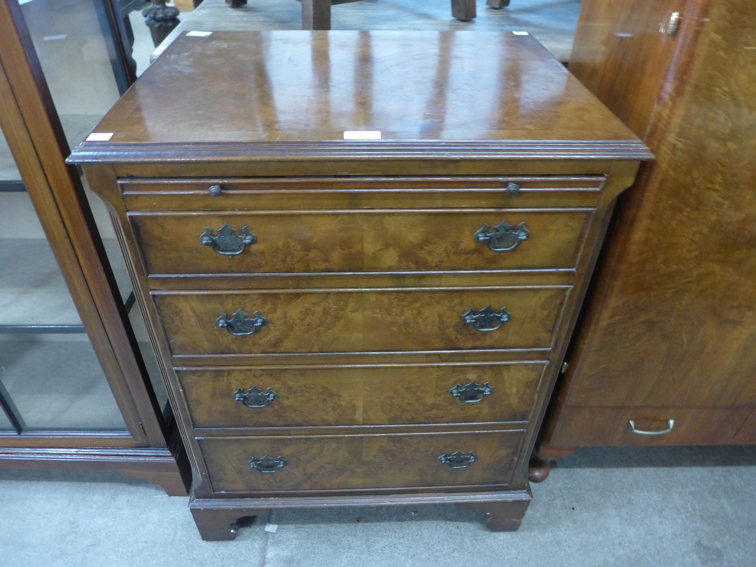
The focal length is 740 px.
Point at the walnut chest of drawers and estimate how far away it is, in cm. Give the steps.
Position in the image: (359, 258)
Edge pixels: (318, 503), (395, 36)
Apparent size = sqrt((395 - 318)^2 + (503 - 36)^2) = 473 px
Real size ≈ 77.0 cm
Distance from the camera = focal length * real size / apparent size = 740 * 77.0 / 473 = 120.5 cm
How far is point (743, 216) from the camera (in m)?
1.204
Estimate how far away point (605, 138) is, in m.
1.087
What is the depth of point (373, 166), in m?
1.061
